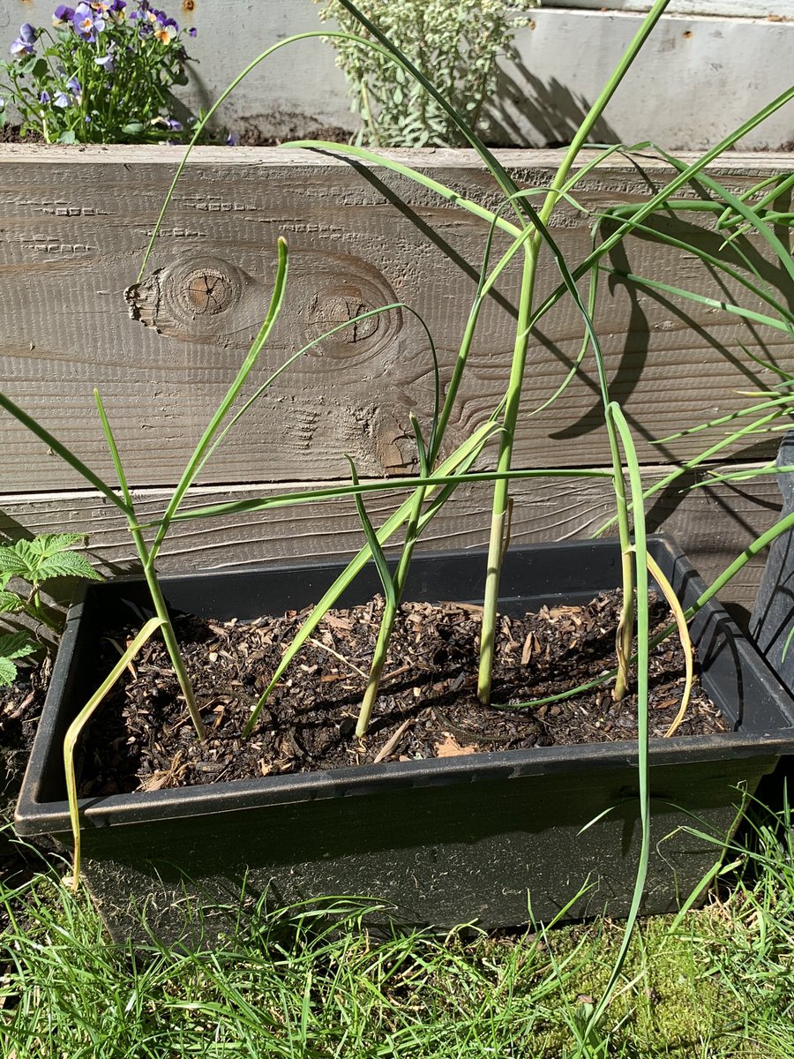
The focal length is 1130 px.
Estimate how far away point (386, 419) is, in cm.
93.0
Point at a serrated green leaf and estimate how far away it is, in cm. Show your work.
Position in the image: (67, 567)
Endpoints: (38, 567), (101, 574)
Span in the image = sqrt((101 - 38)^2 + (574 - 567)^2) = 63 px
True span ≈ 4.8 cm
Distance = focal length * true span / span in the image = 1130 * 4.8 / 63 = 86.1 cm
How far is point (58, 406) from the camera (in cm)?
88.4
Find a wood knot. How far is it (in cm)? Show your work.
Position in the image: (196, 300)
Endpoints: (126, 297), (259, 302)
Span in the image = sqrt((259 - 126)^2 + (302 - 297)^2) = 133 px
True span ≈ 10.0 cm
Distance = focal length * true span / span in the image = 1130 * 10.0 / 133 = 85.0 cm
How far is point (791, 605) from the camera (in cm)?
90.7
